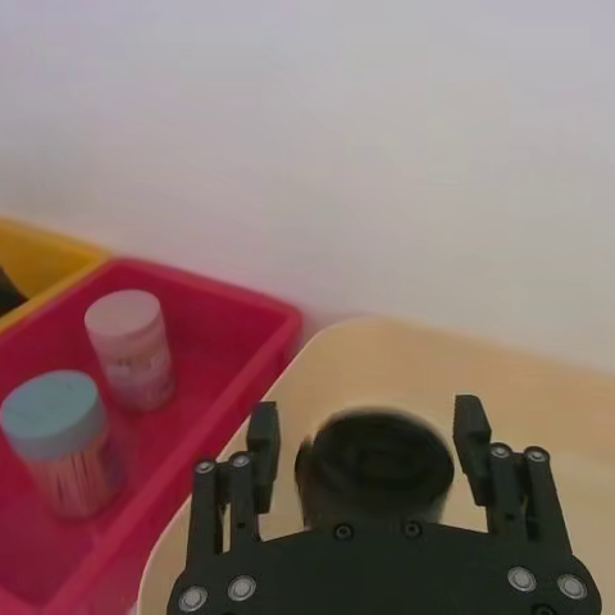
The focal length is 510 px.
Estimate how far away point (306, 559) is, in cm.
10.7
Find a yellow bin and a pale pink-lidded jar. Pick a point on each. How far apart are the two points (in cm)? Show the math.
Yellow bin: pixel (44, 262), depth ~ 44.2 cm
Pale pink-lidded jar: pixel (123, 323), depth ~ 33.4 cm
Difference in the image plane ~ 13.0 cm
Depth difference = 44.2 - 33.4 = 10.8 cm
Distance = sqrt(difference in the image plane**2 + depth difference**2) = sqrt(13.0**2 + 10.8**2) = 16.9 cm
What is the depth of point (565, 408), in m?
0.33
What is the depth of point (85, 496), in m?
0.29
